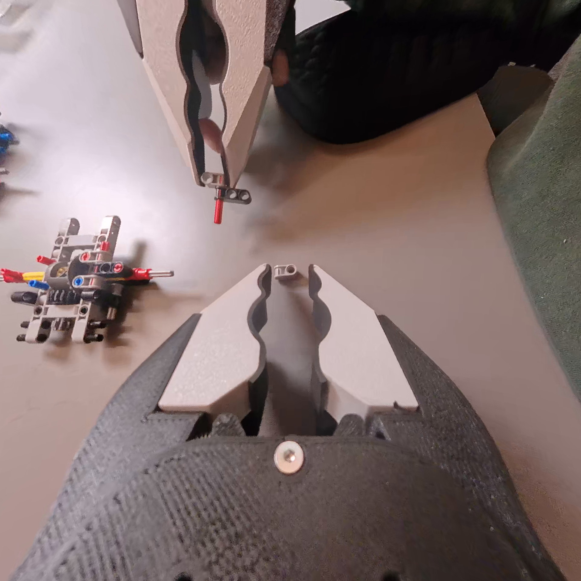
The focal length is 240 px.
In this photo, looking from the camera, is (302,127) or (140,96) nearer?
(302,127)

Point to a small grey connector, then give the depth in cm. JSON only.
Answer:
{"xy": [285, 271], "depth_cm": 16.2}

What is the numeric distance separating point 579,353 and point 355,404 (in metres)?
0.143

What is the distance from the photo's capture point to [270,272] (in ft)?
0.449

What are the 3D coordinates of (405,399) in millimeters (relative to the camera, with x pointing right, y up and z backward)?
(31, -29, -65)

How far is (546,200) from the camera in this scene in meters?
0.136

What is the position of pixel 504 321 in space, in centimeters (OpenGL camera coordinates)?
(12.7, -1.9, -14.5)

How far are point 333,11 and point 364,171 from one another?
20.4 cm

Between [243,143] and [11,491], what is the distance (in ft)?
0.781

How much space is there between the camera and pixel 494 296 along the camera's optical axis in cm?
15.1

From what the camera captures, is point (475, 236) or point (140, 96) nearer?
point (475, 236)

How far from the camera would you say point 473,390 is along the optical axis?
0.136 m

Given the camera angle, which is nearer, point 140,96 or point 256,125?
point 256,125

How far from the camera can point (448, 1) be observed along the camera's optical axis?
7.16 inches

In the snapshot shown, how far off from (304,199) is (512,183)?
0.438ft

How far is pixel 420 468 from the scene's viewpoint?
0.049m

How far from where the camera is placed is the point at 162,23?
12.3 centimetres

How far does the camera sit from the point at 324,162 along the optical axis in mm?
193
